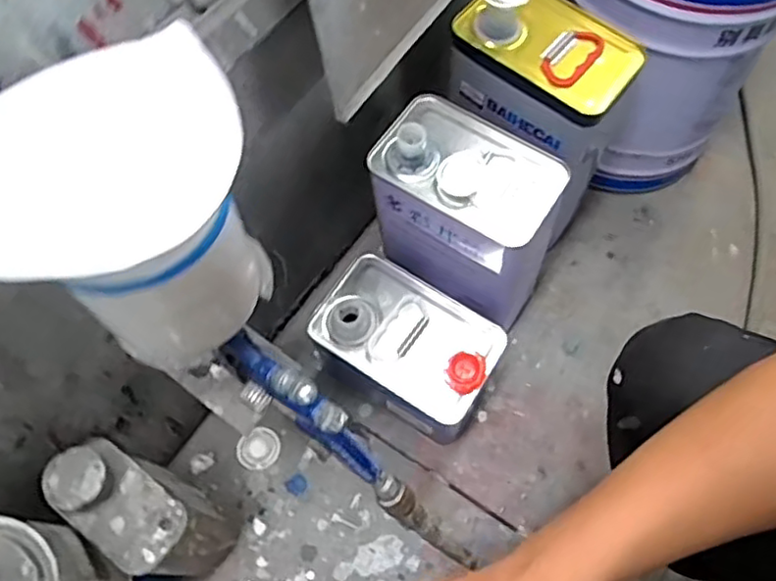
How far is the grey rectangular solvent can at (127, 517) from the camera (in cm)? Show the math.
Edges: (67, 448), (209, 573)
Real size ≈ 16.9 cm
Size in the image = √((209 − 67)² + (573 − 448)²) = 189 px
Focal length ≈ 670 px
Distance = focal length × real size ÷ size in the image = 670 × 16.9 ÷ 189 = 59.9 cm
